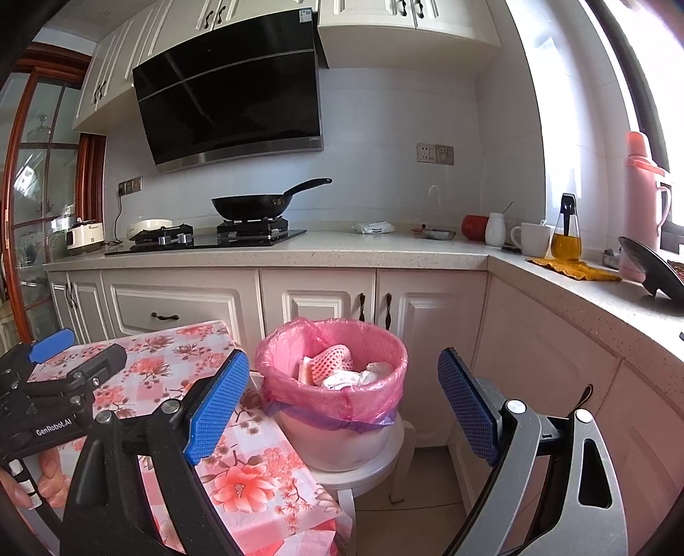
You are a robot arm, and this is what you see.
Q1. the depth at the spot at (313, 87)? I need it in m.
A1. 0.819

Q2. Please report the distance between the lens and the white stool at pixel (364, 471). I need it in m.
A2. 0.396

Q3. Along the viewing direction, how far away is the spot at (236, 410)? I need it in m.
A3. 0.361

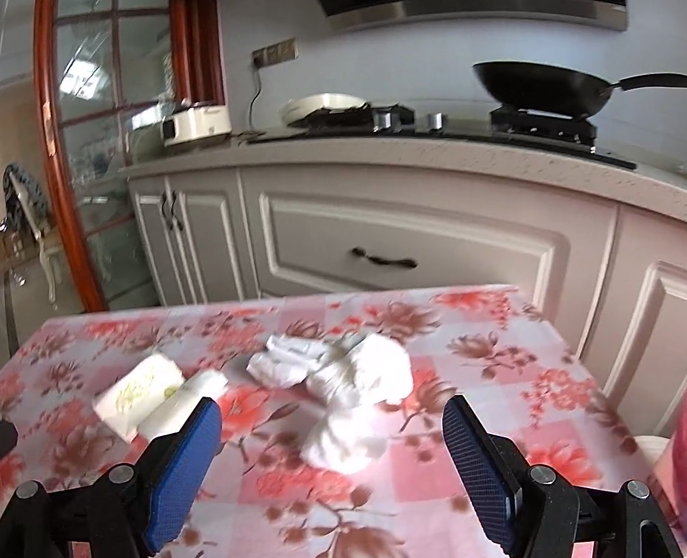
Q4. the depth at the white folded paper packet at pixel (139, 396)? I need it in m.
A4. 0.282

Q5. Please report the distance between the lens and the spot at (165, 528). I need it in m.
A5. 0.061

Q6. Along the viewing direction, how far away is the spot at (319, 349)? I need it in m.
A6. 0.304

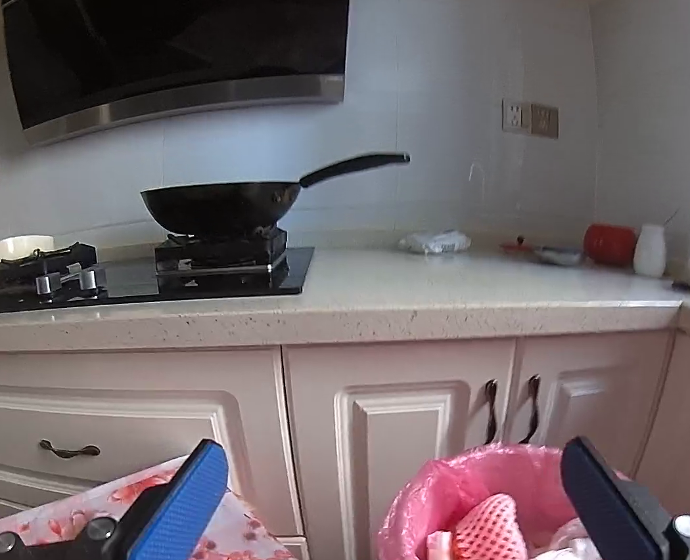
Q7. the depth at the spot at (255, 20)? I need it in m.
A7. 0.748

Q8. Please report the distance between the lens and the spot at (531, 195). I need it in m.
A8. 1.020

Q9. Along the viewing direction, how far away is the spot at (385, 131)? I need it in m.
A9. 0.979

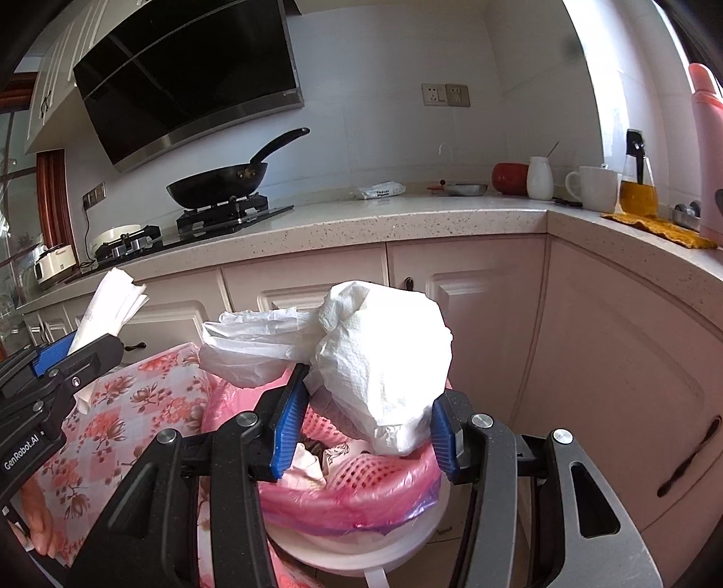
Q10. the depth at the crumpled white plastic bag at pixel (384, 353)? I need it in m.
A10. 0.090

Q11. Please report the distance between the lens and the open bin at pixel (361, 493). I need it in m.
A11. 0.154

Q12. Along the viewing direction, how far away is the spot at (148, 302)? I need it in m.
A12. 0.489

